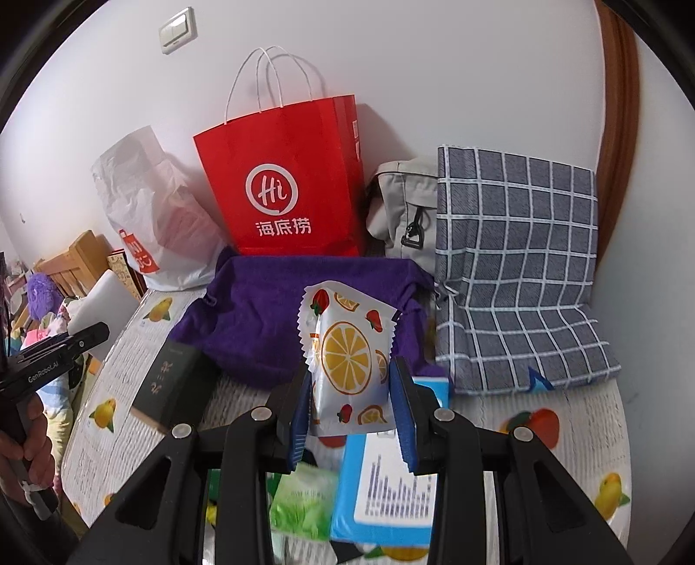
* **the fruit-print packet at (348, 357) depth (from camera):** 106 mm
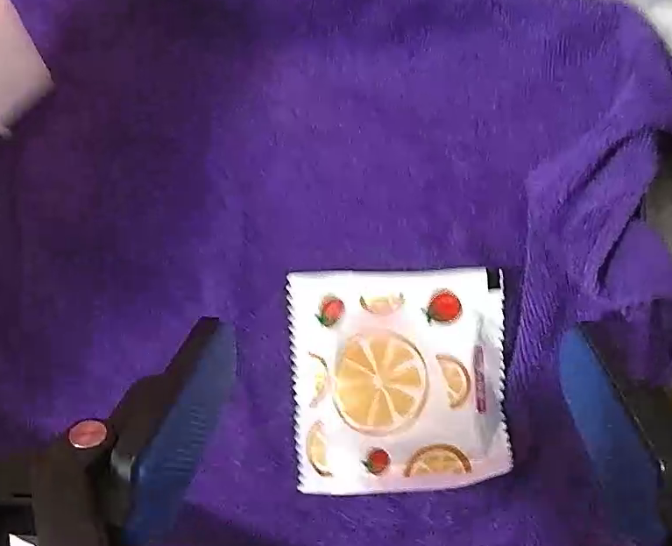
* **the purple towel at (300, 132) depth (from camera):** 183 mm
